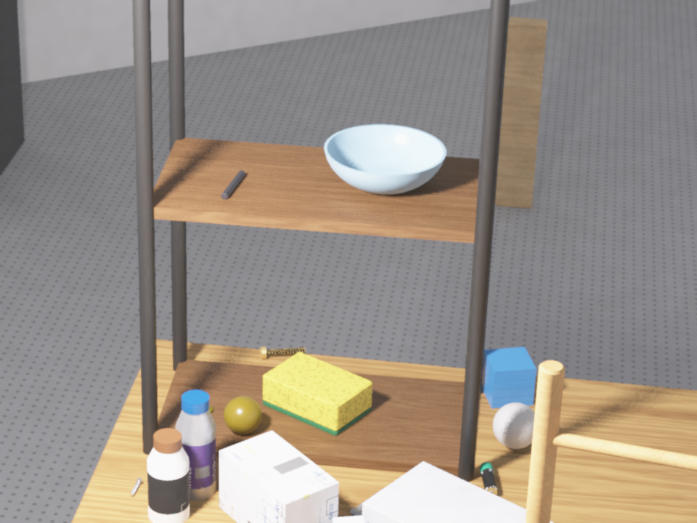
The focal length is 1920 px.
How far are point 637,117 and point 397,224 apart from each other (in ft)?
10.876

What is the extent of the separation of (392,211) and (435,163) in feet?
0.297

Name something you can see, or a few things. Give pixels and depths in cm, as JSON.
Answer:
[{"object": "bottle", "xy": [199, 443], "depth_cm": 205.6}, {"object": "block", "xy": [508, 377], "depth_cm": 225.8}]

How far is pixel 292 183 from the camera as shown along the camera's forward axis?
82.32 inches

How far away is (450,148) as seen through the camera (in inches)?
196.99

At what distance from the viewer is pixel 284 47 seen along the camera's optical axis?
5.597 meters

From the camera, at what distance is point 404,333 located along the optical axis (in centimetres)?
414.4

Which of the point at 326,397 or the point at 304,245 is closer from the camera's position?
the point at 326,397

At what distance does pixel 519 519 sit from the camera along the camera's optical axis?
200.5 cm

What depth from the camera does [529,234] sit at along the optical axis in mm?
4577

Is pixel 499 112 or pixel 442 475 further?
pixel 442 475

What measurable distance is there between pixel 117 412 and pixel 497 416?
1.764m

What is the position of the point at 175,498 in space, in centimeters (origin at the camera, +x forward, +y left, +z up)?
(203.2, 18.4, -25.1)

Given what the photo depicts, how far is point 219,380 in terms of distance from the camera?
2285 millimetres

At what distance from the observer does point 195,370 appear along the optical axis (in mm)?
2304

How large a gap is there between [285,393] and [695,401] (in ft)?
1.634

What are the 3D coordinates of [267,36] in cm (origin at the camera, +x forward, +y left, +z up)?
(560.8, 23.7, 65.7)

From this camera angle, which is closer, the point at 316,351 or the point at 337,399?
the point at 337,399
